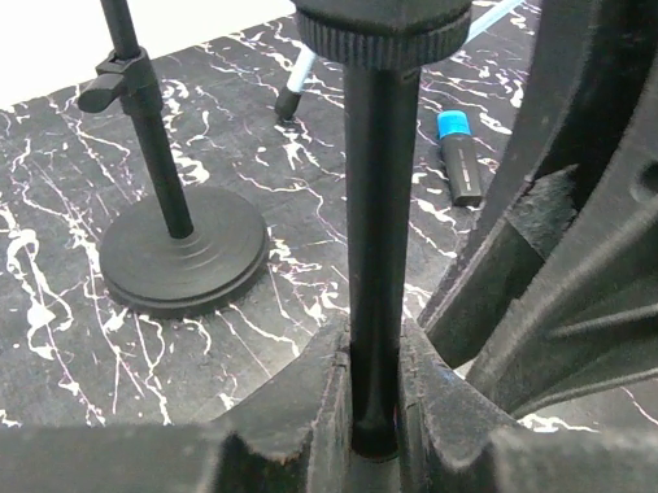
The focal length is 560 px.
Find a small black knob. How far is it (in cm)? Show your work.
Position in the image: (105, 88)
Opposite edges: (80, 109), (122, 75)
Size in the image = sqrt((122 - 80)^2 + (109 - 75)^2) = 54 px
True size ≈ 2.6 cm
Depth = focal length * true size / size in the image = 560 * 2.6 / 54 = 27.0 cm
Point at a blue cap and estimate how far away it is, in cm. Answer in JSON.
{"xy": [453, 123], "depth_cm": 47.9}
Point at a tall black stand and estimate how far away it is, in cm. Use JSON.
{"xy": [178, 266], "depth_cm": 35.9}
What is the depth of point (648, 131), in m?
0.124
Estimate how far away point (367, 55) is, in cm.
6.4
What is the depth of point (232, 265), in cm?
36.4
